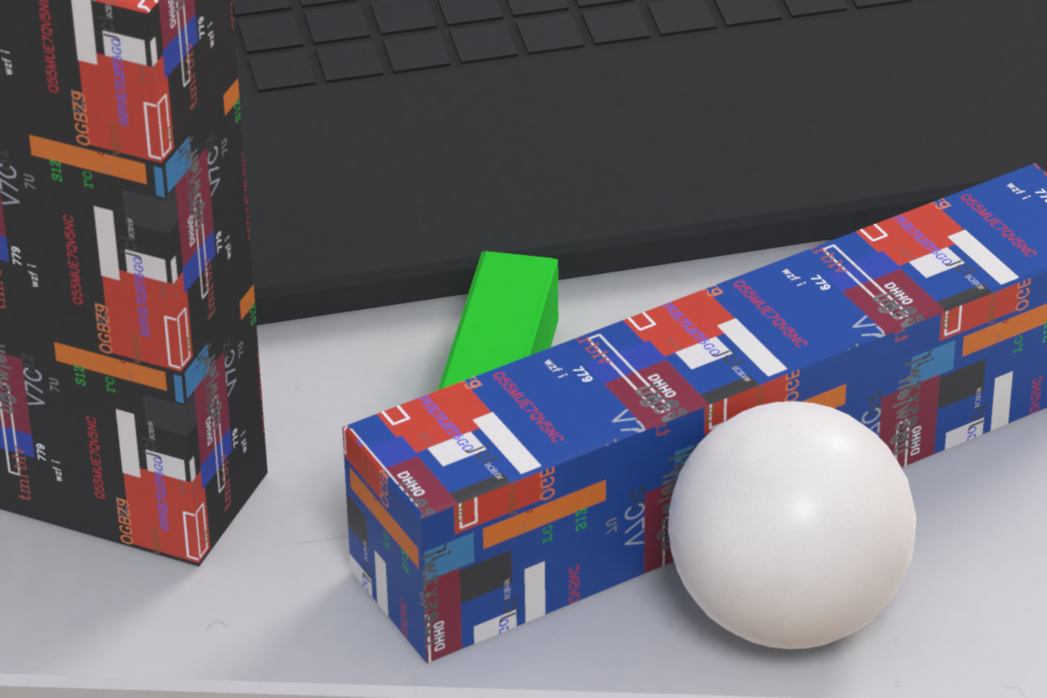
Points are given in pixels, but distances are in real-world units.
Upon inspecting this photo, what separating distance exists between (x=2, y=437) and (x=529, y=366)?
0.421 feet

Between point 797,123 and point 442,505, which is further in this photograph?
point 797,123

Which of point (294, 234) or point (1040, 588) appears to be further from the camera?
point (294, 234)

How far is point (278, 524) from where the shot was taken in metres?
0.90

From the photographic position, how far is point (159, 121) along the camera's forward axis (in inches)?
31.69

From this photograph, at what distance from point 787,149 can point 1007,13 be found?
9.1 centimetres

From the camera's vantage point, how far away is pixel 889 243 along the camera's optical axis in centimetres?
90.7

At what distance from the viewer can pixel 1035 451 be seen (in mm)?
917

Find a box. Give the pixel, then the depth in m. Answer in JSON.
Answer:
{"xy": [636, 396], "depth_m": 0.863}

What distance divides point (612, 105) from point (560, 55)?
0.092 ft

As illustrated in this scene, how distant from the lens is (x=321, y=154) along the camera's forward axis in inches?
39.24

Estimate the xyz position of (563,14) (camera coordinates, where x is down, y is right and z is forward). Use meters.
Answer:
(-0.094, 0.011, 1.045)

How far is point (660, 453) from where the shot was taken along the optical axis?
33.93 inches

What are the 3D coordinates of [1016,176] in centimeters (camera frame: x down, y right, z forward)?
(-4.3, 12.3, 92.7)

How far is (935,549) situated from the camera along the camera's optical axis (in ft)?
2.92

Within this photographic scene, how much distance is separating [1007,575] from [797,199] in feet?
0.46

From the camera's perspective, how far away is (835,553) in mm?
828

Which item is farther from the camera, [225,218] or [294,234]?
[294,234]
